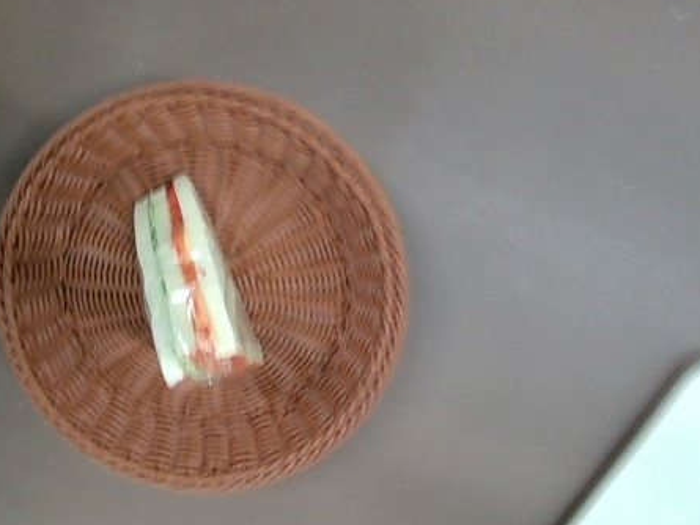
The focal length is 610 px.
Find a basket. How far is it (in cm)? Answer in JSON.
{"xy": [321, 381], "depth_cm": 47.4}
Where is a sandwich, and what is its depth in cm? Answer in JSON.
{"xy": [192, 286], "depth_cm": 38.1}
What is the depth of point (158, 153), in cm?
44.3
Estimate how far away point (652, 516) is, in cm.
50.8
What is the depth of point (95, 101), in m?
0.454
